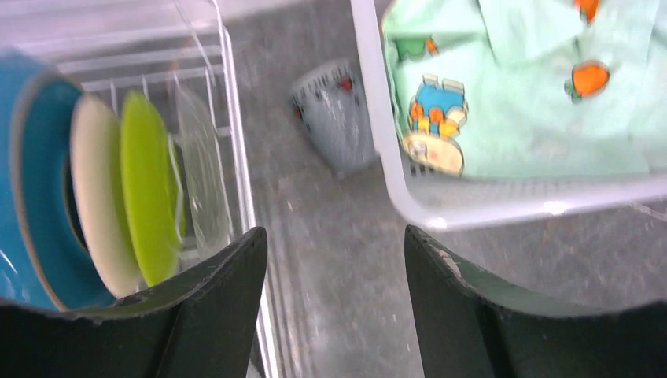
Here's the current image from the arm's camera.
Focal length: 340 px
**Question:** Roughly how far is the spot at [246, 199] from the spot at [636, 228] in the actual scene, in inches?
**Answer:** It's about 16.3 inches.

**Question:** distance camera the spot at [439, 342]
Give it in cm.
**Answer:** Close to 9.6 centimeters.

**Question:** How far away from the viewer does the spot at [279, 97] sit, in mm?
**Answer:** Roughly 349 millimeters from the viewpoint.

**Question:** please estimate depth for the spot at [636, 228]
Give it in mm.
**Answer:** Estimated at 363 millimeters.

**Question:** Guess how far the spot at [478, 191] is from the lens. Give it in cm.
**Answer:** About 30.6 centimeters from the camera.

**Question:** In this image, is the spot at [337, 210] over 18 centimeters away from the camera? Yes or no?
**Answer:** Yes.

